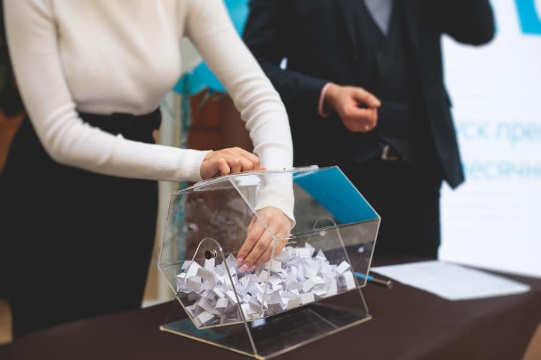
the shirt cuff distance from lens - 1.4 m
the pen on table observed depth - 1.4 m
the shirt cuff at (x=321, y=102) ↔ the pen on table at (x=375, y=280) distance - 0.4 m
